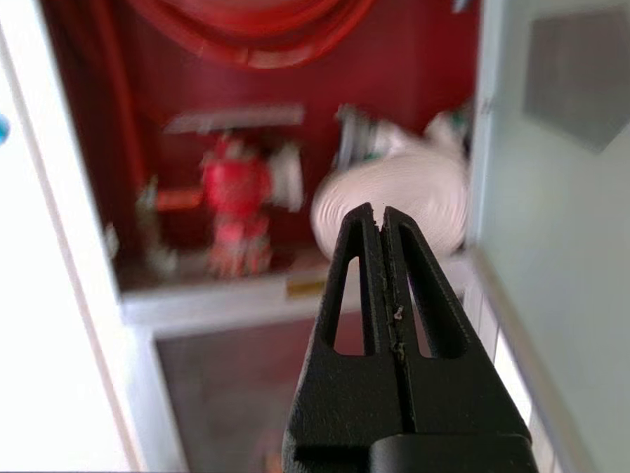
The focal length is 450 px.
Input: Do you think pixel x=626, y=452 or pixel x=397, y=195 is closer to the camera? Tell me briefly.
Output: Pixel x=626, y=452, it seems.
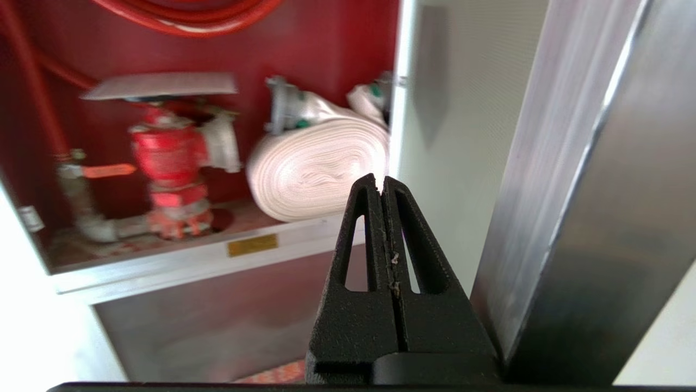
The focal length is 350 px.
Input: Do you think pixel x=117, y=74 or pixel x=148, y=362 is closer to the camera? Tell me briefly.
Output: Pixel x=117, y=74, it seems.
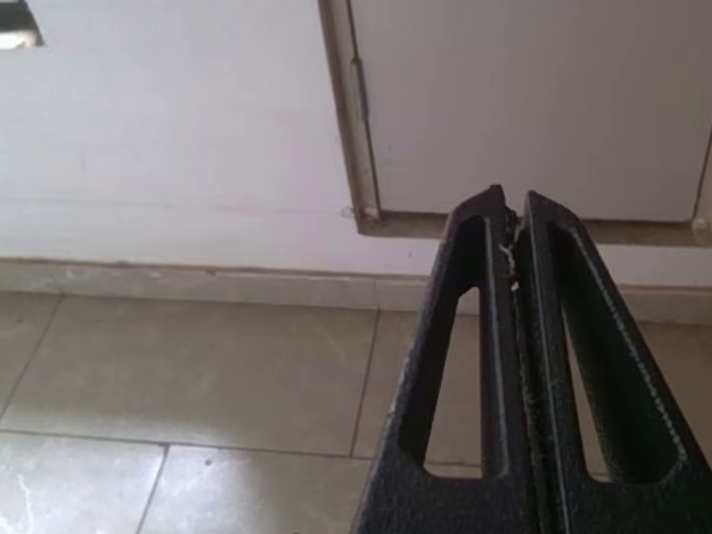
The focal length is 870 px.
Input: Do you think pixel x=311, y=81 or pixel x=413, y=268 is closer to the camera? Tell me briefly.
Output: Pixel x=311, y=81, it seems.
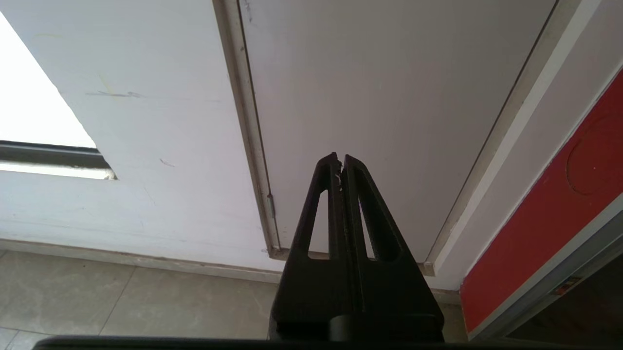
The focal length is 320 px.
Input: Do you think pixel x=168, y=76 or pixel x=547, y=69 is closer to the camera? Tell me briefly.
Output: Pixel x=547, y=69, it seems.
